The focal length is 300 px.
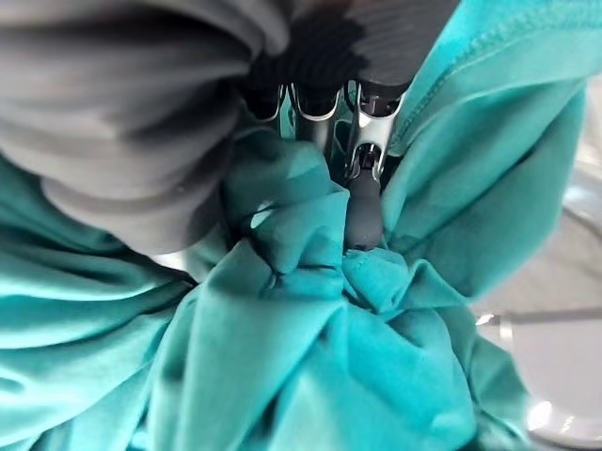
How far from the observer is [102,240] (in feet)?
0.270

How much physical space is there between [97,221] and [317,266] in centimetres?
5.8

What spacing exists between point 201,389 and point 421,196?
92 millimetres

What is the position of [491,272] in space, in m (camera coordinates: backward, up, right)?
(-0.104, -0.012, 0.071)

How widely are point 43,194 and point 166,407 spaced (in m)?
0.064

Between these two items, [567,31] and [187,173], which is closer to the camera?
[187,173]

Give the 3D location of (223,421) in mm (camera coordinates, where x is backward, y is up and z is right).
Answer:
(-85, -52, -18)

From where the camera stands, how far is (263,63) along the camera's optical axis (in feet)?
0.251

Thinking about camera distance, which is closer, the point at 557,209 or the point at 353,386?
the point at 353,386

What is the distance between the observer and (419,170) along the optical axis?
0.100m

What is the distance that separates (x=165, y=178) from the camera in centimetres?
6.9

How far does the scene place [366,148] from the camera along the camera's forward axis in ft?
0.301

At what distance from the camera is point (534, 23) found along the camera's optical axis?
0.328ft

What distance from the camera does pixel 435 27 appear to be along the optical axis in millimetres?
67

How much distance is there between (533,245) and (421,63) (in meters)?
0.075

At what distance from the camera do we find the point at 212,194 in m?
0.082

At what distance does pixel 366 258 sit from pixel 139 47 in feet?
0.236

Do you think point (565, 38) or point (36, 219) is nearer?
point (36, 219)

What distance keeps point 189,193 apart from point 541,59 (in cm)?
12.6

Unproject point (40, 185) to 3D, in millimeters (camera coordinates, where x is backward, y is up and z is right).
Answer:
(-74, 13, -61)

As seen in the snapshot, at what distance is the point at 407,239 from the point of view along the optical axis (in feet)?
0.359
